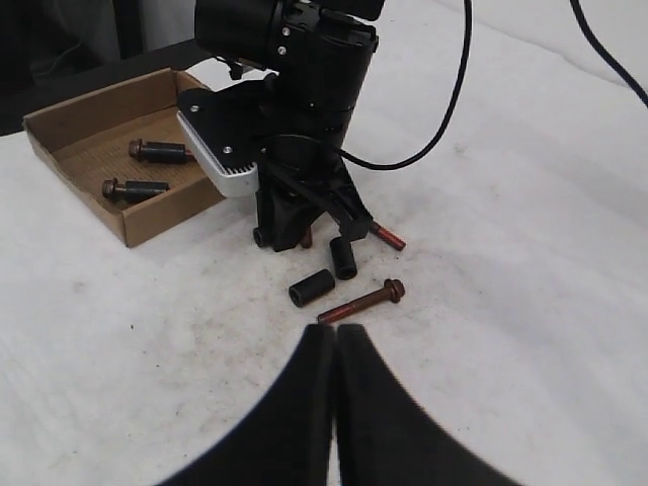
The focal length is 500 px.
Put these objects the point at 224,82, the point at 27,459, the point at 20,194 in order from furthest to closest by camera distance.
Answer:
the point at 224,82, the point at 20,194, the point at 27,459

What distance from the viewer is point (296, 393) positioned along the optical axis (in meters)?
0.084

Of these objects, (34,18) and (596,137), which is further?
(34,18)

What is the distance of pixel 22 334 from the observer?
1.114 feet

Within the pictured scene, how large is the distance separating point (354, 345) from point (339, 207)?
23.5cm

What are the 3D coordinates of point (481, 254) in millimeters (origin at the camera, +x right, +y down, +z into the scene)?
(141, 30, 453)

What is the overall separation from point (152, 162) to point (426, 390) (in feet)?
1.037

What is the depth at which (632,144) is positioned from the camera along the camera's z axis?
622mm

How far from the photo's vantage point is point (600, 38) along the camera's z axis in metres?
0.688

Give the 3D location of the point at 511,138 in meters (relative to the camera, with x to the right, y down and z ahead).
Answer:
(0.222, -0.099, 0.596)

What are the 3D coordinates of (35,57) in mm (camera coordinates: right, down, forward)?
(-999, -568, 1745)

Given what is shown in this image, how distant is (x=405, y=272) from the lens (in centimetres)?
42.5

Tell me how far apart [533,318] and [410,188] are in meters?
0.169

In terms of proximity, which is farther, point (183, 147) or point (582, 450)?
point (183, 147)

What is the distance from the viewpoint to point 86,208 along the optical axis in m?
0.426

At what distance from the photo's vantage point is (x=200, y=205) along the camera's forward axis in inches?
17.08

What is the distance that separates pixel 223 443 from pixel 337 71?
25.7 centimetres

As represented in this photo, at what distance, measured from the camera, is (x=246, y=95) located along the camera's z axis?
326mm

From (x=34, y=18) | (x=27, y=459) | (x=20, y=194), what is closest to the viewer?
(x=27, y=459)

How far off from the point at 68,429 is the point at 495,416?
274 millimetres

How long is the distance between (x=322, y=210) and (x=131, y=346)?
0.541ft

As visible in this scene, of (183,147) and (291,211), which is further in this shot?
(183,147)

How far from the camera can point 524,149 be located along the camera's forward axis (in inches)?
22.94
